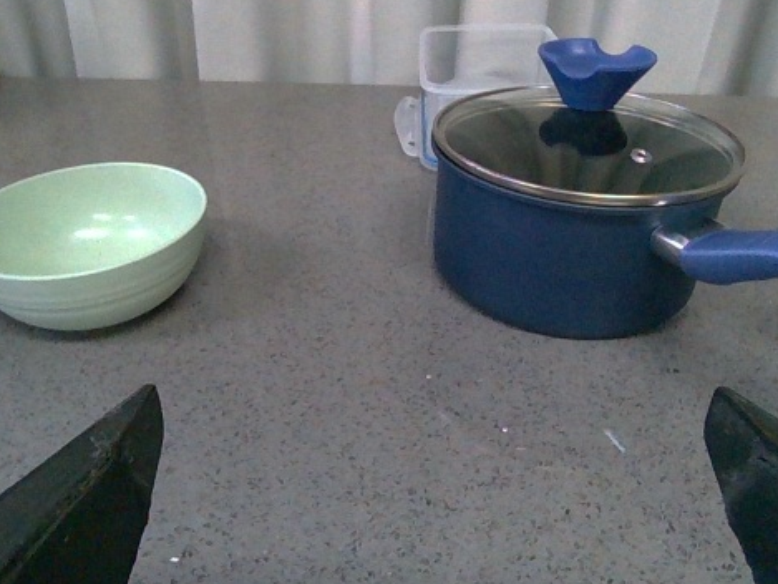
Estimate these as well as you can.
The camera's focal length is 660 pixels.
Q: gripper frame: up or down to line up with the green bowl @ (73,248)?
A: down
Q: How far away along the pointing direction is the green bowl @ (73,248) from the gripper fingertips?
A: 29.0 cm
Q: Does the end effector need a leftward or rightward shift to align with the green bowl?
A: left
